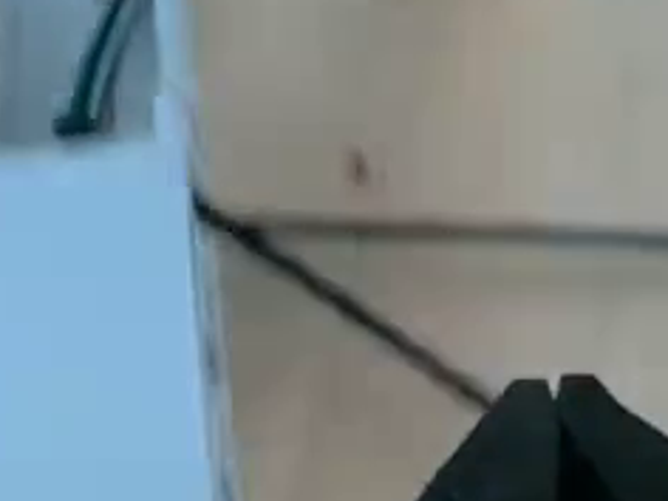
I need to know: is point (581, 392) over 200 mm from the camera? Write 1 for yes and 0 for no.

0

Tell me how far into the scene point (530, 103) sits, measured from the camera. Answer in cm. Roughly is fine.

Around 26 cm.

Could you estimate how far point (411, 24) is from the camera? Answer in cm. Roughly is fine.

28 cm, roughly.

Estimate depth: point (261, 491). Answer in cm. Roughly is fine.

Approximately 21 cm.

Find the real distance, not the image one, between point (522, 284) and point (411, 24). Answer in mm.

~93 mm

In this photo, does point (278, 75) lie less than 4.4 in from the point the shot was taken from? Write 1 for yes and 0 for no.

0

